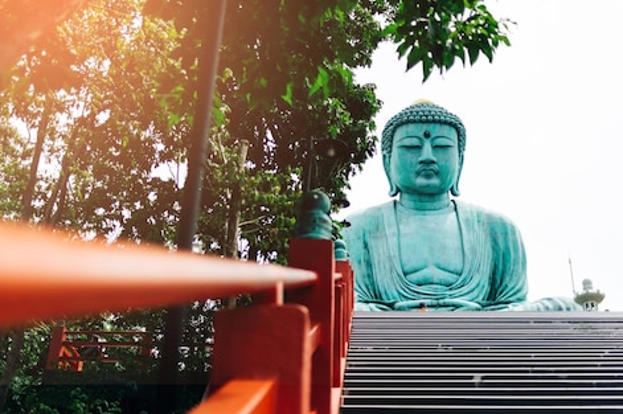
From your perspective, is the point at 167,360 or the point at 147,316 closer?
the point at 167,360

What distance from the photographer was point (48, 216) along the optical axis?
44.5 ft

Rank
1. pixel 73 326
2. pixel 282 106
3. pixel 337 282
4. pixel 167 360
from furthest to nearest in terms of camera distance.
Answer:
1. pixel 73 326
2. pixel 282 106
3. pixel 337 282
4. pixel 167 360

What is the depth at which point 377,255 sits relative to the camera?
1182cm

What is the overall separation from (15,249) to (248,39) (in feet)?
14.4

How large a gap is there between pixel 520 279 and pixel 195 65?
883cm

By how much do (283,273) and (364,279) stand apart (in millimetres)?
10639

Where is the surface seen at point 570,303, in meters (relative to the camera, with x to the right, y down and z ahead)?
(4.64, 1.73, 10.28)

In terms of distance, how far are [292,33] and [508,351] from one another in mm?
3415

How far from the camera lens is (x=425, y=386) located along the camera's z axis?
4.27 metres

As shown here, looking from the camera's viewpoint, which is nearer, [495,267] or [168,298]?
[168,298]

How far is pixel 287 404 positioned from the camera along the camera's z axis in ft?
3.39

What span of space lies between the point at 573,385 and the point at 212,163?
28.4 ft

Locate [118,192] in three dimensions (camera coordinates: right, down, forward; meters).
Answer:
(-4.58, -0.34, 14.05)

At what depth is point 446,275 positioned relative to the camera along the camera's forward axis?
11700 mm

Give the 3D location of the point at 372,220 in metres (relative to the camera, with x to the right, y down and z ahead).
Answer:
(1.29, 0.28, 12.31)

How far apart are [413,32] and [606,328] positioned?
14.8ft

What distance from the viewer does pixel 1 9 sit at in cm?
366

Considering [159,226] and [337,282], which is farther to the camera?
[159,226]

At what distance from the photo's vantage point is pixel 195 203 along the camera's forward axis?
280 cm

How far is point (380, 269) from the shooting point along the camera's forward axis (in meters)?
11.7

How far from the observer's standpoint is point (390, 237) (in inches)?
473

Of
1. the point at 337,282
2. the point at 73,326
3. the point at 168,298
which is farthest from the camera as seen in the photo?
the point at 73,326
